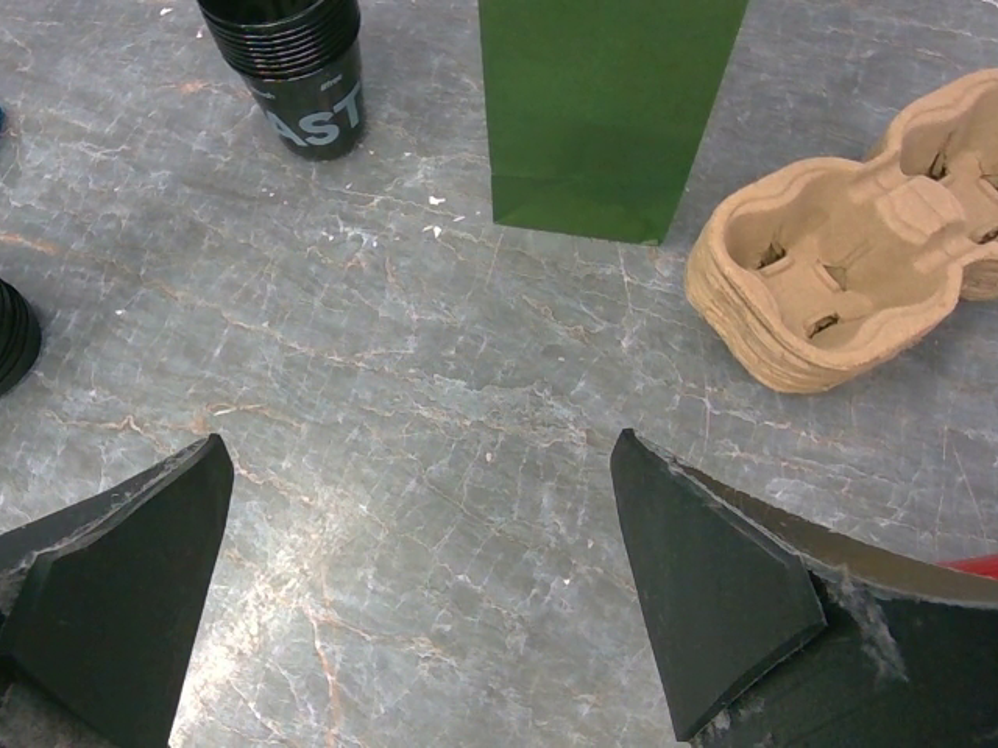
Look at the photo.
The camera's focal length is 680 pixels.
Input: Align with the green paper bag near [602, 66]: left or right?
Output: right
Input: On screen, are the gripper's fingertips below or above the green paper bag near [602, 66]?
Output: below
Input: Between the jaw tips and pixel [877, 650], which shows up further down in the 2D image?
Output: pixel [877, 650]
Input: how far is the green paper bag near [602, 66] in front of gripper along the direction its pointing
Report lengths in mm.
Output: 223 millimeters
